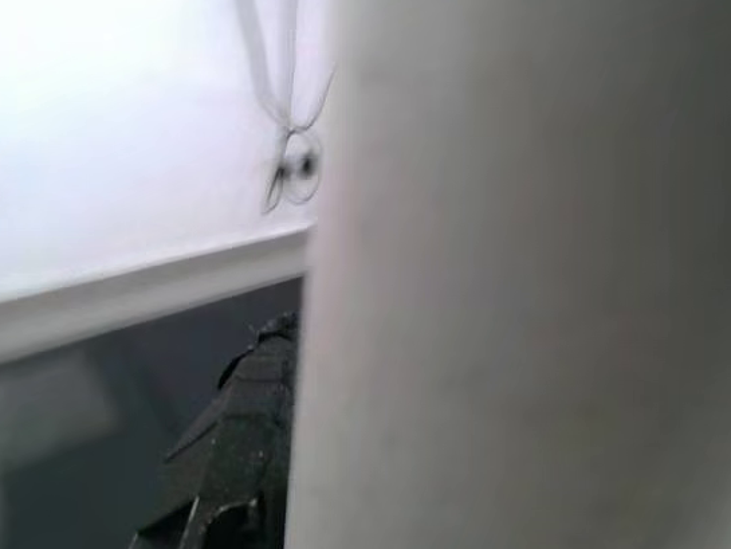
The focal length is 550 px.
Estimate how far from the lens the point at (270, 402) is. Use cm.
7.0 cm
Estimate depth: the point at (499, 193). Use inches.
1.8 in
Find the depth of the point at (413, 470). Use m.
0.052 m
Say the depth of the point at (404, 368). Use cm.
5.0 cm
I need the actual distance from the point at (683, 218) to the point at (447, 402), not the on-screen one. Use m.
0.025 m
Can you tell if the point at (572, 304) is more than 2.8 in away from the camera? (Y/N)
N
